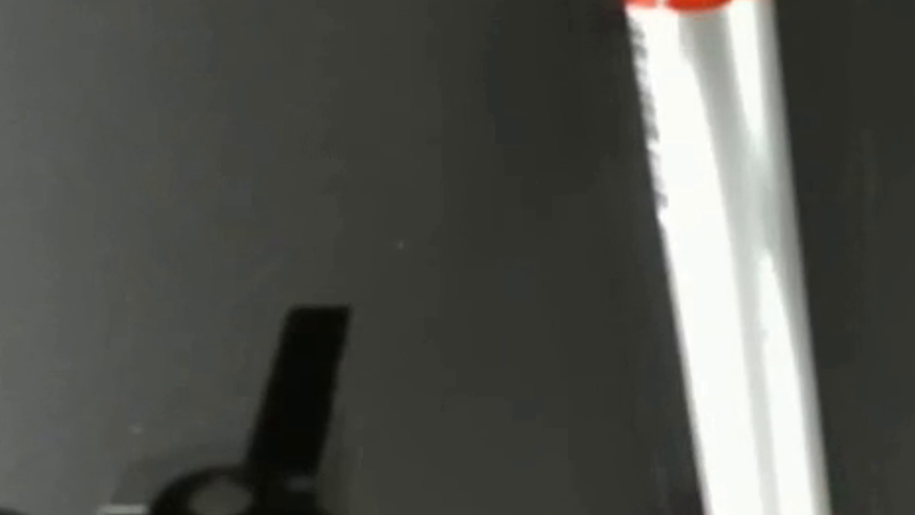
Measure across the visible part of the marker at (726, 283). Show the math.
Physical size ≈ 1.7 cm
Opposite edges: (669, 291), (803, 274)
Size in pixels = √((803 − 669)² + (291 − 274)²) = 135 px
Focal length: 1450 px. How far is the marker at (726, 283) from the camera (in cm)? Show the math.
Distance from the camera = focal length × physical size ÷ size in pixels = 1450 × 1.7 ÷ 135 = 18.3 cm
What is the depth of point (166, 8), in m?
0.169
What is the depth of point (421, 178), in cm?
18.2
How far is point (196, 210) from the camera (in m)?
0.180
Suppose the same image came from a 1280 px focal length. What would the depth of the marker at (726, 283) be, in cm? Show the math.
Distance from the camera = focal length × physical size ÷ size in pixels = 1280 × 1.7 ÷ 135 = 16.1 cm
